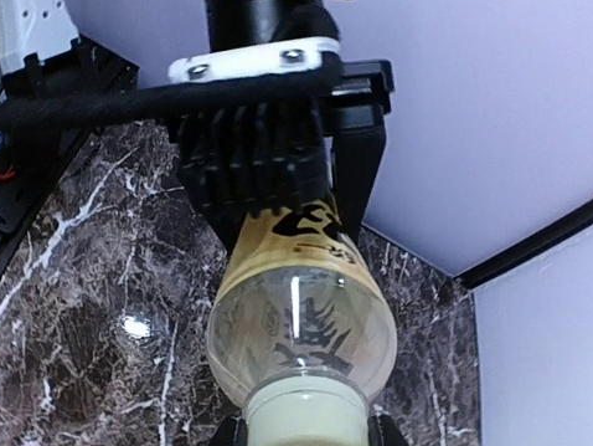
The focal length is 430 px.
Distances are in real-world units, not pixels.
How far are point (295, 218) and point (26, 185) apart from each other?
1.213 feet

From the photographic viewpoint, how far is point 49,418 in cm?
30.2

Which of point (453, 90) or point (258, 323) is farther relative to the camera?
point (453, 90)

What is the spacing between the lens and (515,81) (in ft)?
1.586

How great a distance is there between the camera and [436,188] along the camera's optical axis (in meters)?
0.652

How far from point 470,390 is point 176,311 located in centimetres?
50.4

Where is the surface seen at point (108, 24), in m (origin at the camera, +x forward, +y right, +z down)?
(0.505, -0.261, -0.273)

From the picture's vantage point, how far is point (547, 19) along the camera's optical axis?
40.8 cm

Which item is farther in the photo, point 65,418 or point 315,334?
point 65,418

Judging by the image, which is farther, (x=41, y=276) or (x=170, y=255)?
(x=170, y=255)

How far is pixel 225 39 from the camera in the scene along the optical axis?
168 mm

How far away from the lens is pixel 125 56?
544 mm

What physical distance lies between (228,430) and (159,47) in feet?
1.826

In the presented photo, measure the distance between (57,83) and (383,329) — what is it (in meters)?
0.327

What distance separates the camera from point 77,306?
0.367 m

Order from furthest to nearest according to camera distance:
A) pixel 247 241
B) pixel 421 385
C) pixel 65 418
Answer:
pixel 421 385 → pixel 65 418 → pixel 247 241

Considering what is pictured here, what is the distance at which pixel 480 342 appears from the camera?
733mm

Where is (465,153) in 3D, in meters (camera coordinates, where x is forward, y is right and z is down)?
(0.588, 0.250, -0.102)

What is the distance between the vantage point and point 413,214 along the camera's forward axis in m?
0.706

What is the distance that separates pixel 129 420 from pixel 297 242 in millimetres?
325

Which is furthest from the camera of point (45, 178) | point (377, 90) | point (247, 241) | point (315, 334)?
point (45, 178)

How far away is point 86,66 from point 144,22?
22.7 centimetres

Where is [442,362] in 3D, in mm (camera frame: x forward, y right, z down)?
(628, 232, 223)
